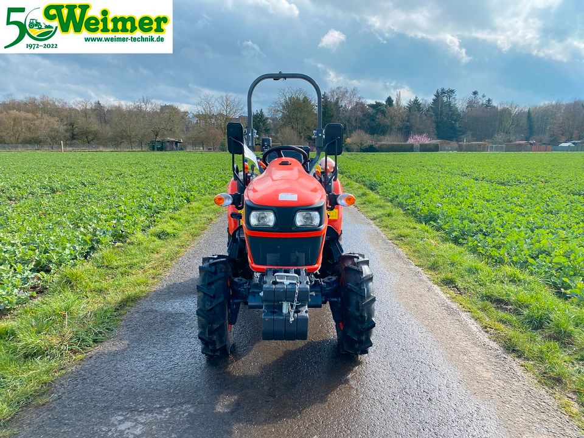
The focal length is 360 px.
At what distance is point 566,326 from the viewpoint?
3.31m

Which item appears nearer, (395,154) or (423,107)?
(395,154)

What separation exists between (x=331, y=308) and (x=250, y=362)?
814 millimetres

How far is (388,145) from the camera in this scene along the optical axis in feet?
184

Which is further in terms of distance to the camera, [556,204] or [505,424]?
[556,204]

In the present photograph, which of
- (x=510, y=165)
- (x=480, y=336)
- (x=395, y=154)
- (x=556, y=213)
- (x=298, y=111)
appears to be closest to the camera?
(x=480, y=336)

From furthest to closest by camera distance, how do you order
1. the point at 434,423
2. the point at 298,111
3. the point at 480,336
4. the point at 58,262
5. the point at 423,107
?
the point at 423,107 → the point at 298,111 → the point at 58,262 → the point at 480,336 → the point at 434,423

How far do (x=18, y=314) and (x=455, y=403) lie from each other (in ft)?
13.4

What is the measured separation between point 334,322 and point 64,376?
2.38 metres

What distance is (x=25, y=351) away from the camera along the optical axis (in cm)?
292

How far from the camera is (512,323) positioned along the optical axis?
3551mm

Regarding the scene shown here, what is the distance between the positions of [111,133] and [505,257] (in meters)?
65.2

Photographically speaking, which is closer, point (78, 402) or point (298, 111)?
point (78, 402)

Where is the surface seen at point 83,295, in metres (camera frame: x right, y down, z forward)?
(-2.35, 0.87, 4.00)

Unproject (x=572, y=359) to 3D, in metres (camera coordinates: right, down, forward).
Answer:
(2.33, 1.17, 2.95)

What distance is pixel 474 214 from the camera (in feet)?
24.0

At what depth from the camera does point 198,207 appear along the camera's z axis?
963cm

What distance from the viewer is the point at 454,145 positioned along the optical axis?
64.4m

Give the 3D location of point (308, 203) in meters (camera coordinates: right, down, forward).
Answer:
(0.12, -0.11, 2.55)

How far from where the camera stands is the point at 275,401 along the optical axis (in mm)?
2512

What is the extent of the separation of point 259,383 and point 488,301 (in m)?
2.82

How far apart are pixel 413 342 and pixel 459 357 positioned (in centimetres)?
40

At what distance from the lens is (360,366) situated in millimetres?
2930
